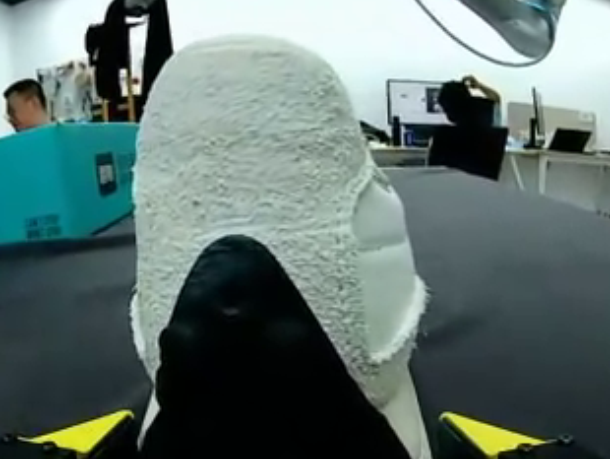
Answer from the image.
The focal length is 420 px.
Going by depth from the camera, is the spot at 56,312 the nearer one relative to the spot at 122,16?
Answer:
yes
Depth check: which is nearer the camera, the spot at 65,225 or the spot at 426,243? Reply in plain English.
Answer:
I'd say the spot at 426,243.
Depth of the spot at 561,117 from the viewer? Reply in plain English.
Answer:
3.07 m.
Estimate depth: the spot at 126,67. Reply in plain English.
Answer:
Maybe 2.23 m.
